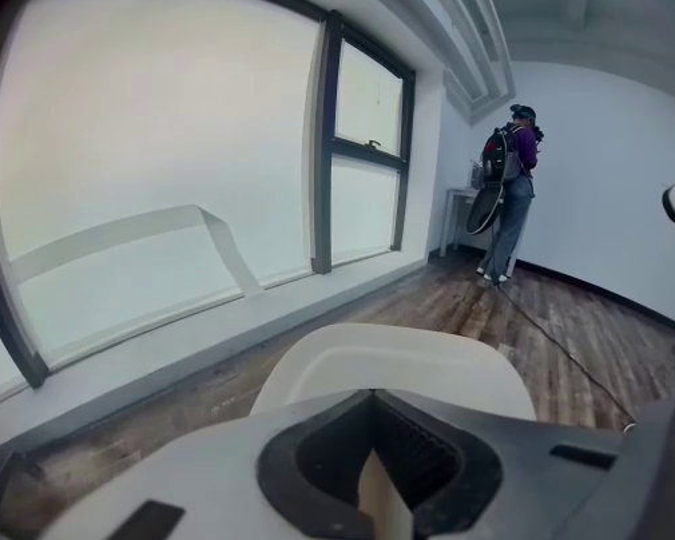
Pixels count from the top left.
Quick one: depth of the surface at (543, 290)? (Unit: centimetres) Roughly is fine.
Approx. 126 centimetres.
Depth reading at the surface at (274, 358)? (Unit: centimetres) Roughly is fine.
Approx. 74 centimetres.
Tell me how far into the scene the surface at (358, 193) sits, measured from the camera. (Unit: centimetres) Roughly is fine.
Approx. 146 centimetres.
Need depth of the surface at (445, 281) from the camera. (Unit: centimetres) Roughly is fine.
Approx. 145 centimetres.
